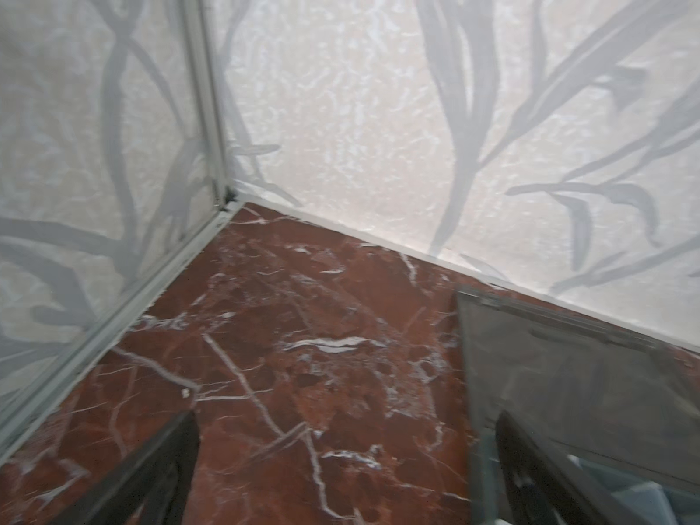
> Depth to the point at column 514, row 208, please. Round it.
It's roughly 43 centimeters from the lens.
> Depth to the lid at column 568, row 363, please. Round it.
It's roughly 39 centimeters from the lens.
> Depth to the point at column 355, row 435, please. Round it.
It's roughly 30 centimeters from the lens.
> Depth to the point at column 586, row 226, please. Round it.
It's roughly 42 centimeters from the lens.
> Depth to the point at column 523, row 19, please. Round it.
It's roughly 30 centimeters from the lens.
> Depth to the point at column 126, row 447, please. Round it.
It's roughly 26 centimeters from the lens.
